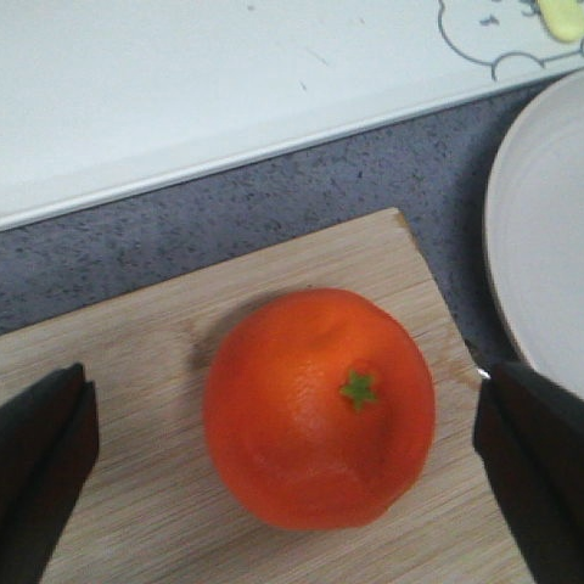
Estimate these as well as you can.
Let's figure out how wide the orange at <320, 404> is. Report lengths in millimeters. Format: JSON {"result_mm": 69}
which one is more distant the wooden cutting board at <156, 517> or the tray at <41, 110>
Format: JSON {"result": "tray"}
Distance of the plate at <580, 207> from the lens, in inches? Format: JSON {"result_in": 11.0}
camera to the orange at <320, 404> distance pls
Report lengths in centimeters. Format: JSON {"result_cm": 16.5}
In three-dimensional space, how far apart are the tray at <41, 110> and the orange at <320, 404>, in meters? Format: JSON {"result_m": 0.171}
